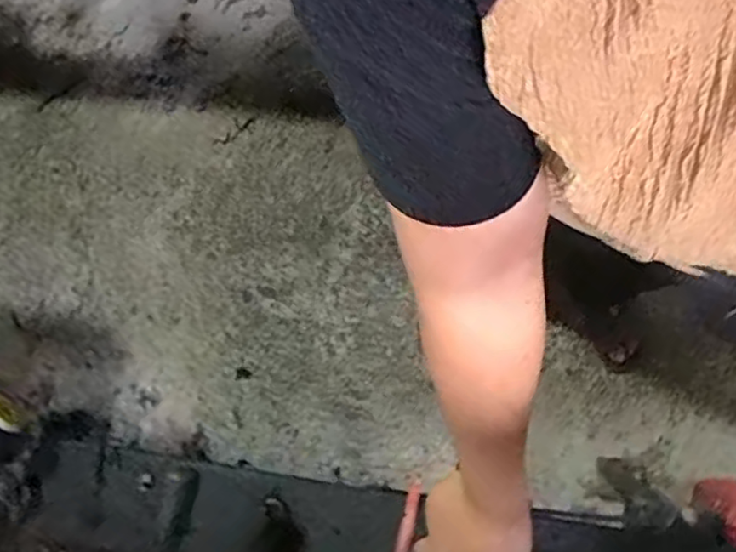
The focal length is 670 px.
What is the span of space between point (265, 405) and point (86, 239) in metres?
0.52

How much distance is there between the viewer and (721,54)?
0.19 m

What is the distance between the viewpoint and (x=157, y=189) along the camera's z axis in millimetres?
1457

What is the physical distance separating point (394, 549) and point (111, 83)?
1236mm

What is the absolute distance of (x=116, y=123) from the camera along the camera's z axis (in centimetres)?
148.6

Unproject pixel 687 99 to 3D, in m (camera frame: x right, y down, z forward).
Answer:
(0.106, -0.058, 0.207)

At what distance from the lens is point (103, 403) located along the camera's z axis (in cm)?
137.3

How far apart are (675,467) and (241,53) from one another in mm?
1209

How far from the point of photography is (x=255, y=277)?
4.559 feet

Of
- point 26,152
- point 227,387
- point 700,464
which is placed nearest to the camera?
point 700,464

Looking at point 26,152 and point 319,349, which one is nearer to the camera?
point 319,349

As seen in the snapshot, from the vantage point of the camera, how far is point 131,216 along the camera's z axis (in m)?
1.46

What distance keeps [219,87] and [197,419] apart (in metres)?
0.68

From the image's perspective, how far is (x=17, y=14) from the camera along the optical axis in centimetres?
156.9

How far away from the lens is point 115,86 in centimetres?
149.4

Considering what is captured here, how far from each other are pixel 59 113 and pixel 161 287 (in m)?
0.46

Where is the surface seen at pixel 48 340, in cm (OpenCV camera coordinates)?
(-61.5, 11.7, 144.9)

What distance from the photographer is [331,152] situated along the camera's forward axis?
1412mm

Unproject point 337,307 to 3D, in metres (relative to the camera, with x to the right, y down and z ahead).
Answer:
(-0.054, 0.057, 1.353)

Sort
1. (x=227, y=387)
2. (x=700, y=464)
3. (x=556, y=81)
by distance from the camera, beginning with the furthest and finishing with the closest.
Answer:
1. (x=227, y=387)
2. (x=700, y=464)
3. (x=556, y=81)

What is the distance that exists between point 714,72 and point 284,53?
1.39 meters

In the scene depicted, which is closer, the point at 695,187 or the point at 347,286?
the point at 695,187

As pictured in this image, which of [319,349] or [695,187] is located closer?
[695,187]
